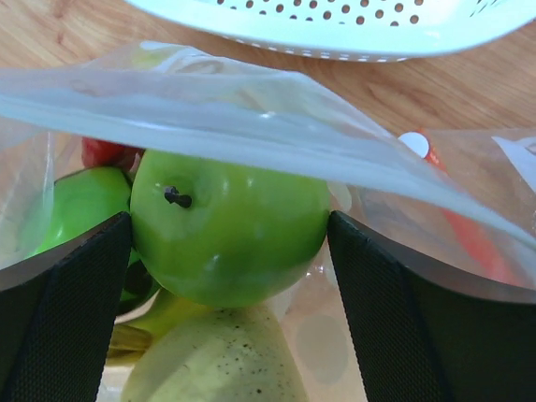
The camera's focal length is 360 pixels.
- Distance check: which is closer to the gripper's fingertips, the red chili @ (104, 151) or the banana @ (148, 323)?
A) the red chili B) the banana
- B) the banana
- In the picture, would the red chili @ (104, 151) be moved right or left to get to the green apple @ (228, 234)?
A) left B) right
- B) right
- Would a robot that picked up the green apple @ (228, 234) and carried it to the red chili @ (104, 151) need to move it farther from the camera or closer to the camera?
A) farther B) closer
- A) farther
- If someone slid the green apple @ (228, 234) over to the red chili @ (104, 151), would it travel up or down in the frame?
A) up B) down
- A) up
